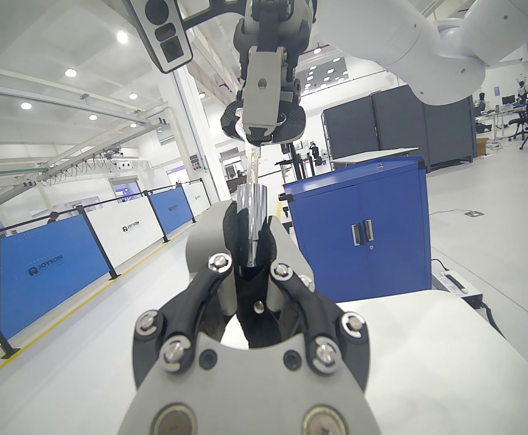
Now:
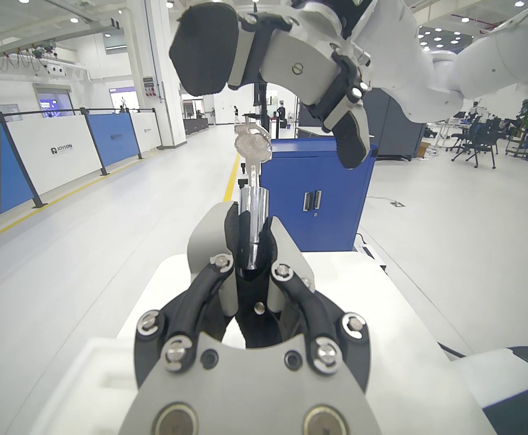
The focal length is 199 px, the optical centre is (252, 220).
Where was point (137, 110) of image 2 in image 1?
[189, 183]
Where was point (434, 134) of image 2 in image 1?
[489, 127]
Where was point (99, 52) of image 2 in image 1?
[155, 145]
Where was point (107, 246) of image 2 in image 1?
hidden
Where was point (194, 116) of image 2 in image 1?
[235, 176]
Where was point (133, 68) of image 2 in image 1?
[181, 151]
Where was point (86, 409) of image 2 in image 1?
out of view
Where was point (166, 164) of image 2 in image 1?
hidden
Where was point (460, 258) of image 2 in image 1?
out of view
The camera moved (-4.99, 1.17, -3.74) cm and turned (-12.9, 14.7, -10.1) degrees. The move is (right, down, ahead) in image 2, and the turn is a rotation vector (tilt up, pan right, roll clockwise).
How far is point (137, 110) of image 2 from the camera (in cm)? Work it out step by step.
In image 1: (189, 183)
Lens distortion: small
Without the rotation = (189, 183) rotated by (12.9, -14.7, 10.1) degrees = (132, 107)
Shift in x = 132 - 137 = -5 px, too small to triangulate
Depth by eye ≈ 470.4 cm
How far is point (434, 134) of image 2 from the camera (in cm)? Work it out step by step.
In image 1: (489, 127)
Lens distortion: too large to triangulate
Depth by eye ≈ 515.4 cm
